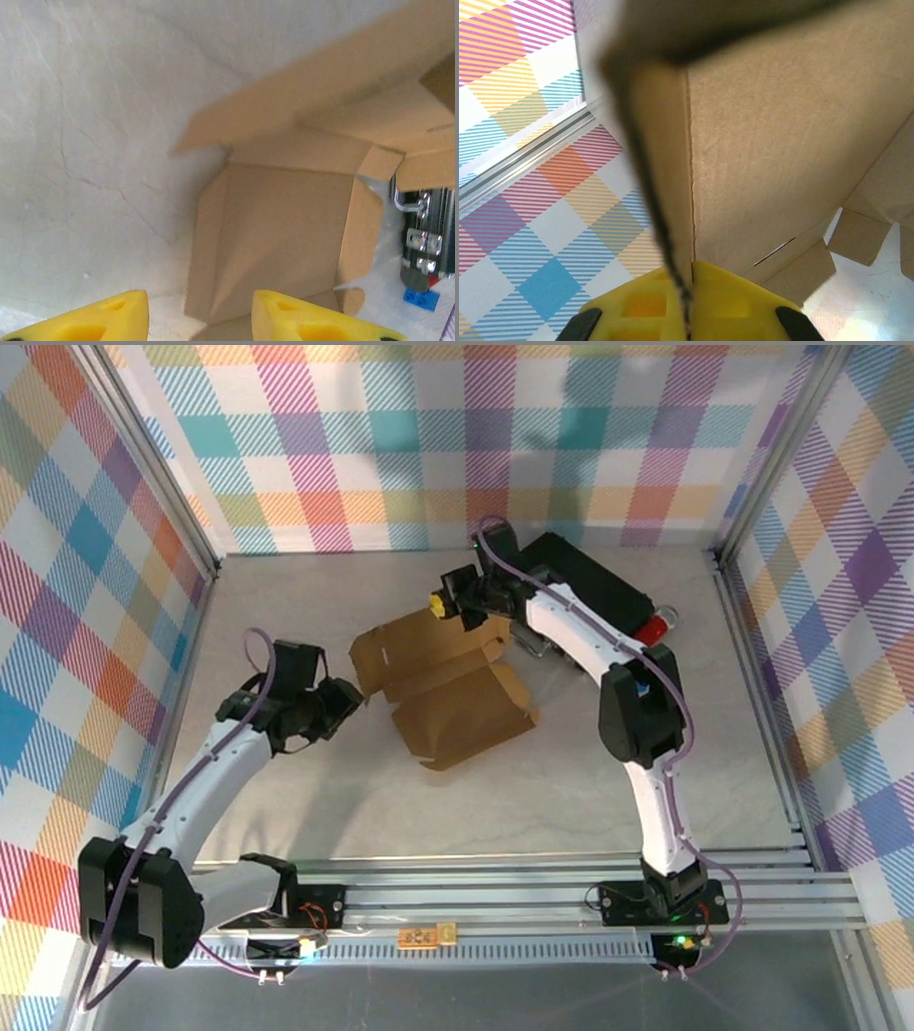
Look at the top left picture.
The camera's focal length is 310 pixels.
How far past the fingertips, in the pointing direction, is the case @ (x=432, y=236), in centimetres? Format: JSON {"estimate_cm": 27}
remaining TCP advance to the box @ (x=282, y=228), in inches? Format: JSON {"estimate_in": 7}
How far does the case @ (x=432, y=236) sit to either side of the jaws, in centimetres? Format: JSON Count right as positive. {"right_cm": 31}
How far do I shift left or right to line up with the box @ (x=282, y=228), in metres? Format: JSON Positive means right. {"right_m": 0.08}
